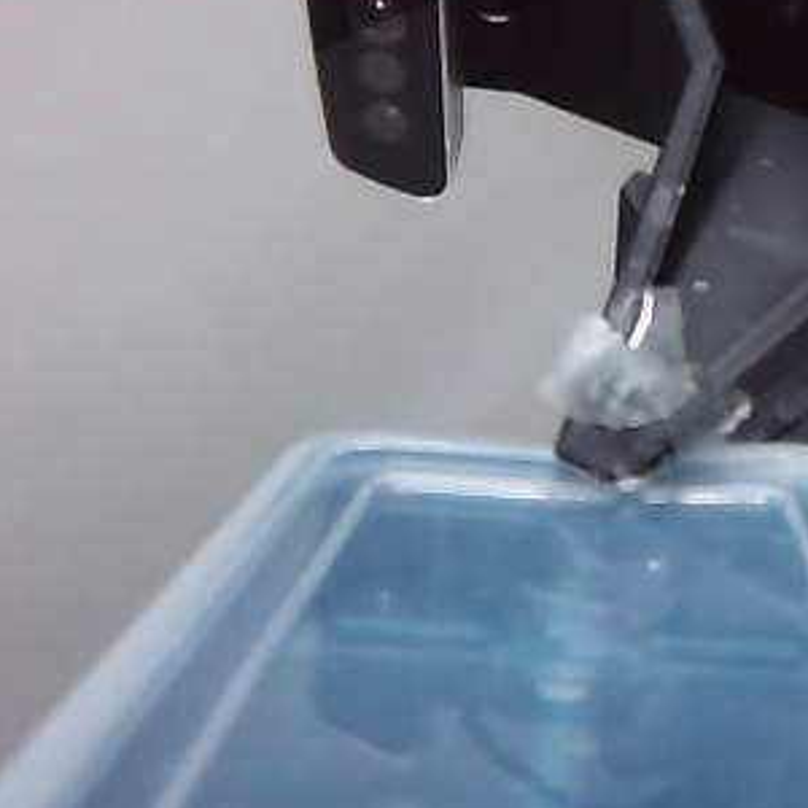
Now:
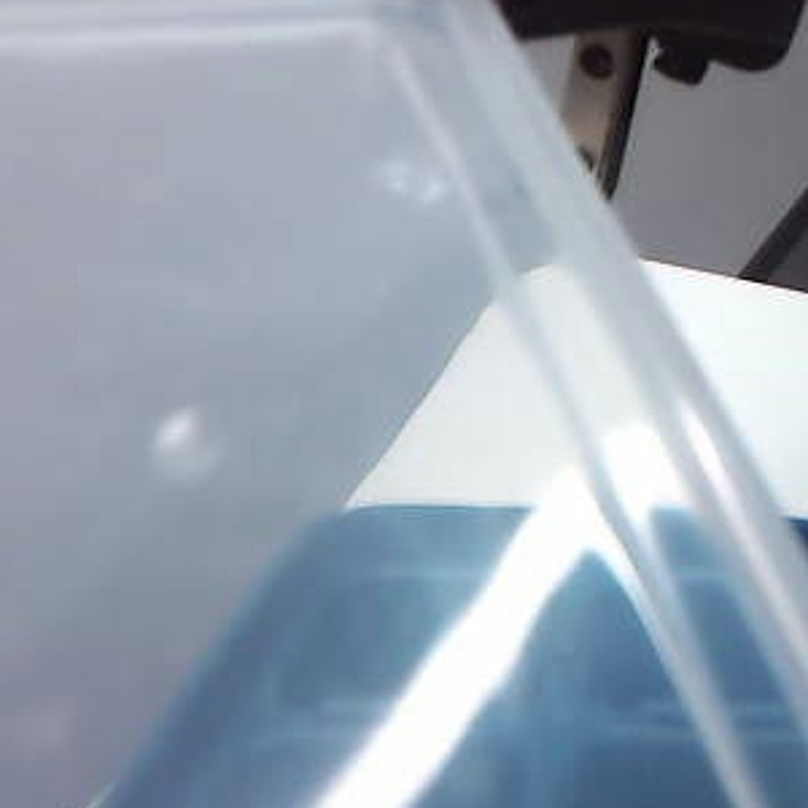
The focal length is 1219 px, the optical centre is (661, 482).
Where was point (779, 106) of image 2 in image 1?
out of view
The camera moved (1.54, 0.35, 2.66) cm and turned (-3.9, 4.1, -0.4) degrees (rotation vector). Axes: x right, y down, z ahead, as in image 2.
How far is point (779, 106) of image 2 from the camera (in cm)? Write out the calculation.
Same point in image 1: out of view, so can't triangulate
Depth by eye ≈ 151.0 cm
